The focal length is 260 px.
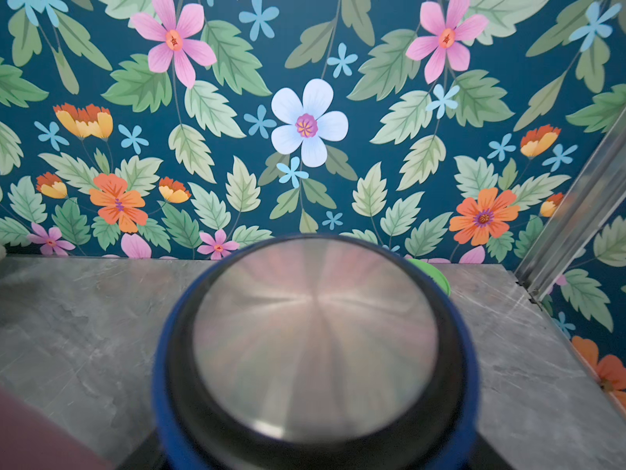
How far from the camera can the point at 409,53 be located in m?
0.254

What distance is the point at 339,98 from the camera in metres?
0.276

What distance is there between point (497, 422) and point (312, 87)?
347mm

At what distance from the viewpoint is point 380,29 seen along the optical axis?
243 millimetres

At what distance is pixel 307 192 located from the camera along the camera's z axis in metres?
0.340

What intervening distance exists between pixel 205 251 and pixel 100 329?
0.486 ft

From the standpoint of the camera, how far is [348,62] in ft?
0.847

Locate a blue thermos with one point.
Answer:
(314, 345)

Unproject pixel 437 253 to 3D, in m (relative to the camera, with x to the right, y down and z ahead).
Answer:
(0.184, 0.025, 0.399)

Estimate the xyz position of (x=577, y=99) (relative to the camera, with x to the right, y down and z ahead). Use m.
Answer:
(0.278, -0.134, 0.282)

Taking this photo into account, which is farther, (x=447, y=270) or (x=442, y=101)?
(x=447, y=270)

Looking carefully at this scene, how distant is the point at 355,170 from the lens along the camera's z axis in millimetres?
323

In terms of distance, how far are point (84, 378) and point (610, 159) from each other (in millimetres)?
596

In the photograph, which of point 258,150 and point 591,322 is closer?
point 258,150

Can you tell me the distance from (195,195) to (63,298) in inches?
7.83

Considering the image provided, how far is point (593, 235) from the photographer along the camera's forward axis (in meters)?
0.337

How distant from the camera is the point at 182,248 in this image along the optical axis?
15.26 inches

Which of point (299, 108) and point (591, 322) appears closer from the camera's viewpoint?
point (299, 108)
